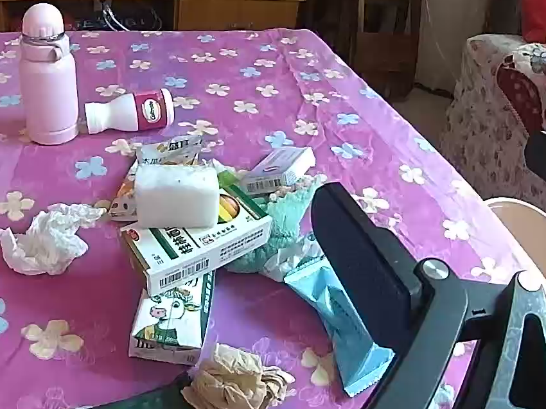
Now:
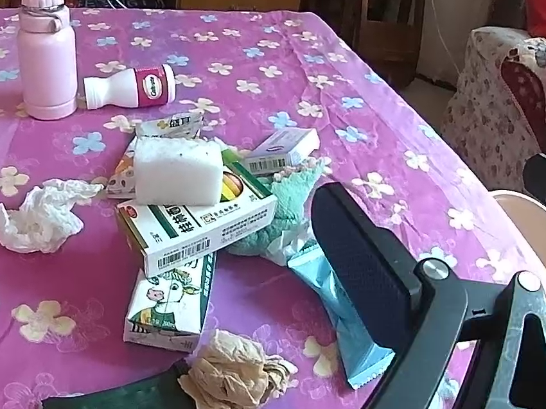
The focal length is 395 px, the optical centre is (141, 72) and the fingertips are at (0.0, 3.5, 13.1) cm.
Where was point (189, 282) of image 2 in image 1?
[190, 299]
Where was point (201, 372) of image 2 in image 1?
[203, 383]
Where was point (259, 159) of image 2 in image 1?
[256, 180]
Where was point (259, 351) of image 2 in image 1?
[257, 363]
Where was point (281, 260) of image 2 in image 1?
[278, 276]
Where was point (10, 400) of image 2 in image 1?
out of view
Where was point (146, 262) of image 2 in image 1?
[148, 282]
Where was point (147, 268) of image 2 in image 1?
[150, 288]
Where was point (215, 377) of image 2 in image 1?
[216, 388]
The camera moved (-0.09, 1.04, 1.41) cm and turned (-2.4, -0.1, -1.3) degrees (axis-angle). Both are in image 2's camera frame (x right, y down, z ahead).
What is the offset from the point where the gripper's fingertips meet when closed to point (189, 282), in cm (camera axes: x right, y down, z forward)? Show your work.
Match in image 1: (190, 299)
Lens distortion: too large to triangulate
Depth ≈ 23.3 cm
Right of the camera ≈ 3.2 cm
Down from the camera ≈ 13.8 cm
From the fingertips = (right, down, depth) - fingertips = (3.2, 13.8, 23.3) - (0.0, 3.5, 13.1) = (3.2, 10.3, 10.2) cm
Between the fingers? no
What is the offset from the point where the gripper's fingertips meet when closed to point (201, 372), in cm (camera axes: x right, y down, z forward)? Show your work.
Match in image 1: (203, 383)
Lens distortion: too large to triangulate
Depth ≈ 18.0 cm
Right of the camera ≈ 3.5 cm
Down from the camera ≈ 17.5 cm
From the fingertips = (right, down, depth) - fingertips = (3.5, 17.5, 18.0) - (0.0, 3.5, 13.1) = (3.5, 14.0, 4.9) cm
Between the fingers? no
